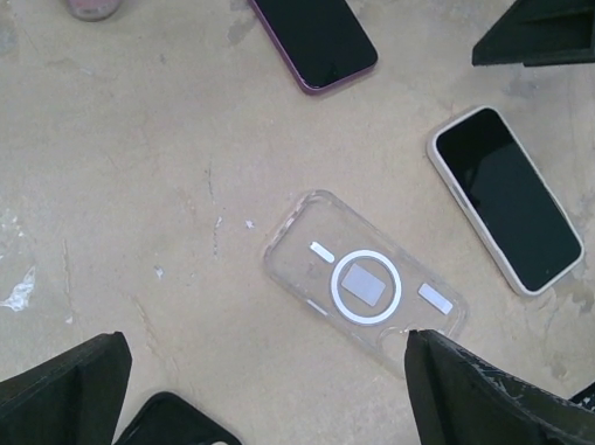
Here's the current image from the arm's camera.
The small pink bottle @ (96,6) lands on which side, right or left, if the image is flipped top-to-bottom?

Left

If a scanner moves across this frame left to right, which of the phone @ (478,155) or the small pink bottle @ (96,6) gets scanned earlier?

The small pink bottle

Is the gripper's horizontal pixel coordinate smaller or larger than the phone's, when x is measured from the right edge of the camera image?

Larger

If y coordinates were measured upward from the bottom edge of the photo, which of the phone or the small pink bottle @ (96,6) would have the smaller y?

The phone

